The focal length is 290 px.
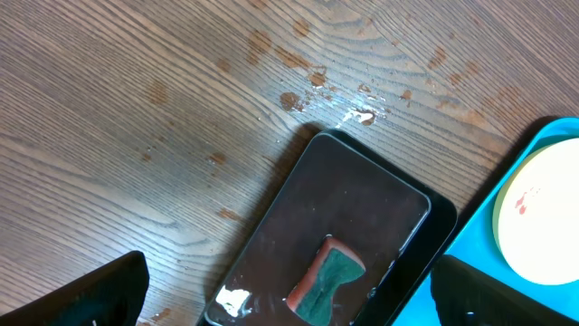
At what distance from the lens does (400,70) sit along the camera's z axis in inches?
12.38

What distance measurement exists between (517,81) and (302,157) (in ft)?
0.870

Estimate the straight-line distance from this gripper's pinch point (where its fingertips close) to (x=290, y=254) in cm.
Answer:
24.9

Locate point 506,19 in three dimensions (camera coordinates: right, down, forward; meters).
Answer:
(0.237, -0.158, 0.319)

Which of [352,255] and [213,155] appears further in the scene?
[352,255]

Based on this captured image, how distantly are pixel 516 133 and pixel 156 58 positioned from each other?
1.344ft

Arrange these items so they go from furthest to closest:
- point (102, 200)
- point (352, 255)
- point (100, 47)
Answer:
point (352, 255)
point (102, 200)
point (100, 47)

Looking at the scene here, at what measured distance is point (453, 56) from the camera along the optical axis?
1.048 ft

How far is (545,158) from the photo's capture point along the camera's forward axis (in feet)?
1.134

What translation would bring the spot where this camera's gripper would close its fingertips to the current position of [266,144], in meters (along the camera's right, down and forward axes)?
(-0.024, -0.054, 0.215)

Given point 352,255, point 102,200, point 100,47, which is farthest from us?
point 352,255

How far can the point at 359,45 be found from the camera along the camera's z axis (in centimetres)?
30.4

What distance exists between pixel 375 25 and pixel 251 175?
0.662ft

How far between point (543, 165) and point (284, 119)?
316mm

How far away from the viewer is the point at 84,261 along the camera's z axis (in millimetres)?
309

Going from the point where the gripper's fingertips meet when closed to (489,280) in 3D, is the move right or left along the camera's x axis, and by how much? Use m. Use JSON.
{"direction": "right", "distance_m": 0.052}

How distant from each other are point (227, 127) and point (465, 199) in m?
0.294

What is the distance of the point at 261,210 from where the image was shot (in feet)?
1.062

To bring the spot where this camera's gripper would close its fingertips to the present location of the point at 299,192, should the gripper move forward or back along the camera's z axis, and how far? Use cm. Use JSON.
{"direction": "forward", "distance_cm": 22.6}

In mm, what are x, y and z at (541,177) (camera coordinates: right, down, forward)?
(307, 17, 355)

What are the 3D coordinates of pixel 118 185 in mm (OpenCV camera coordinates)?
(-176, 22, 298)

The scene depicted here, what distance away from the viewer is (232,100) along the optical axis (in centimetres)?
29.7

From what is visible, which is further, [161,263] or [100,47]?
[161,263]

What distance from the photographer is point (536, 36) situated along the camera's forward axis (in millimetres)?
327

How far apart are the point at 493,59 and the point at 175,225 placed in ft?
1.301

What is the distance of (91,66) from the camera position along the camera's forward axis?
0.900 ft
